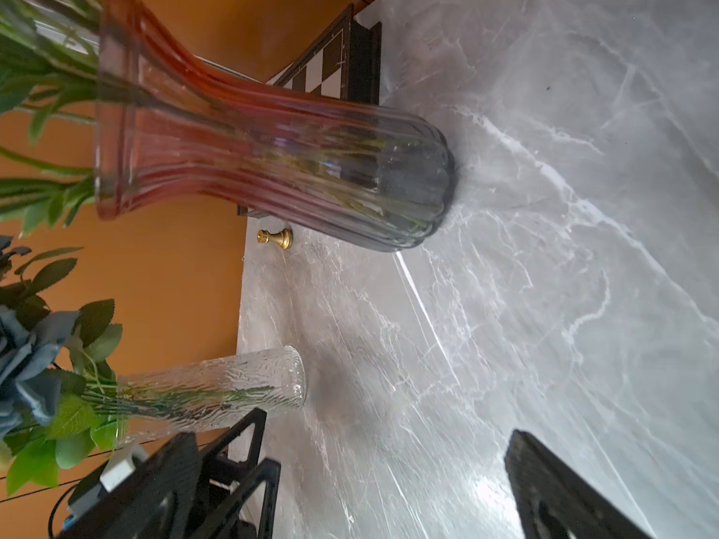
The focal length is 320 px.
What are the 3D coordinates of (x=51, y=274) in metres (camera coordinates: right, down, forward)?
(-0.258, 0.004, 0.261)

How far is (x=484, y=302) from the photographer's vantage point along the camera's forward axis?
0.746 feet

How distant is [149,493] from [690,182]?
232 mm

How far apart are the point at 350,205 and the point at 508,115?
0.122 metres

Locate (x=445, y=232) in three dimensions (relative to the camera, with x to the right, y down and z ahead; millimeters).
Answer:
(68, -28, 255)

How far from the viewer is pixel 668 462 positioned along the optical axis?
15.3 cm

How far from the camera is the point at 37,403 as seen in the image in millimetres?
198

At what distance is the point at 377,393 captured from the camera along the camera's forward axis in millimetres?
310

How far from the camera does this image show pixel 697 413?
0.146m

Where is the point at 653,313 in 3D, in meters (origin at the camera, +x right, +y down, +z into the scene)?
(0.142, 0.020, 0.158)

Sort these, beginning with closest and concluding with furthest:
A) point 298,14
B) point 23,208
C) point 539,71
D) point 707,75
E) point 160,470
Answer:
point 160,470, point 23,208, point 707,75, point 539,71, point 298,14

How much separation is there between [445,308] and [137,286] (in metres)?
0.558

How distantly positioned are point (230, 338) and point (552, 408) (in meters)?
0.613

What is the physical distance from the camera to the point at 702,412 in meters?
0.145

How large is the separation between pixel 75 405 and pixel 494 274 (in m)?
0.356

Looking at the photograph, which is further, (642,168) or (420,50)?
(420,50)

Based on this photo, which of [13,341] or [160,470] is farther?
[13,341]

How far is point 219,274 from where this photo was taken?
0.635 metres

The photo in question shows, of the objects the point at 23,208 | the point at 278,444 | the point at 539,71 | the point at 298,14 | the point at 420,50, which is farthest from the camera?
the point at 278,444

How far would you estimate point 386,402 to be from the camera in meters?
0.299

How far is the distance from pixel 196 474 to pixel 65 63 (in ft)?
0.474

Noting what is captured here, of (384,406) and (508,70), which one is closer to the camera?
(508,70)

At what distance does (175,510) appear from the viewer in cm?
8.4
